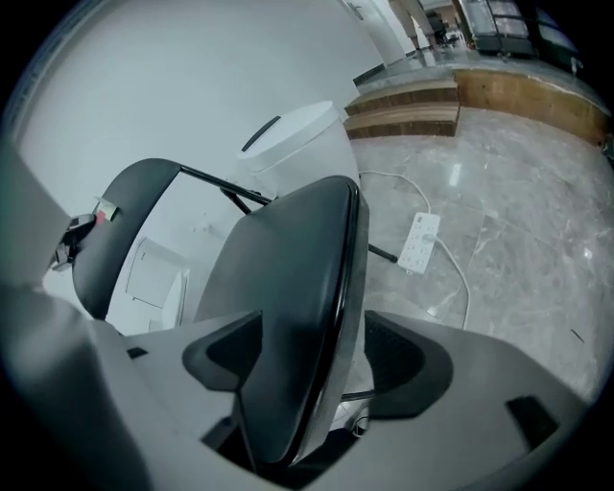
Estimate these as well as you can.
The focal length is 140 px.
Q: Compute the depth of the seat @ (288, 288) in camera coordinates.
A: 0.122 m.
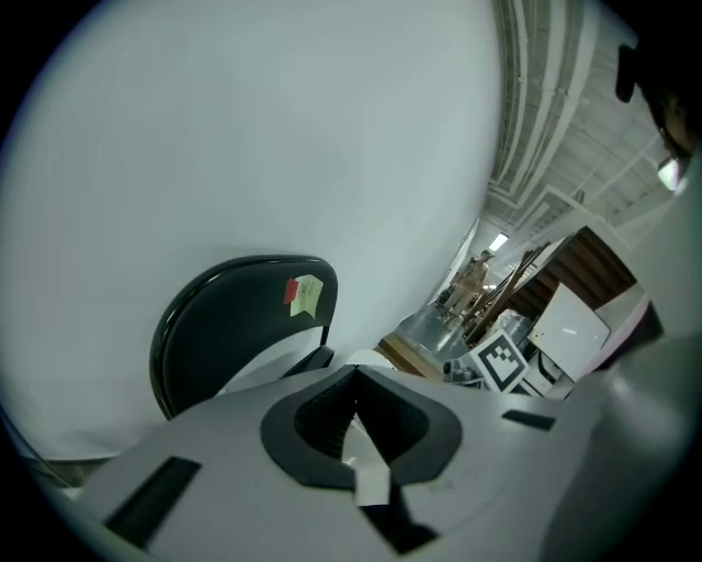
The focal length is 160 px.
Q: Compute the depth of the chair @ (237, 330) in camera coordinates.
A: 0.191 m.
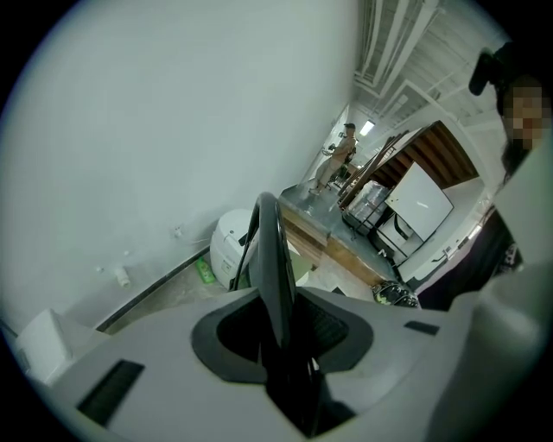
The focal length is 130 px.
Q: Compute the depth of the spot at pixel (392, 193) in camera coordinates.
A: 1.754 m.
